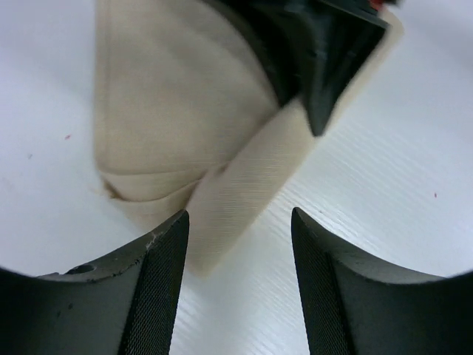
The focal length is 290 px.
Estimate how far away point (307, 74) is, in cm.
16.4
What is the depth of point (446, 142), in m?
0.240
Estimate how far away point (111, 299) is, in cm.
6.4
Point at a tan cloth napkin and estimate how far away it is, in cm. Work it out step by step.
Location: (194, 136)
Opposite edges: (97, 49), (270, 200)
Apparent size = √((270 − 97)² + (200 − 49)²) = 230 px
Physical size ≈ 18.1 cm
Depth = focal length × physical size ÷ apparent size = 290 × 18.1 ÷ 230 = 22.8 cm
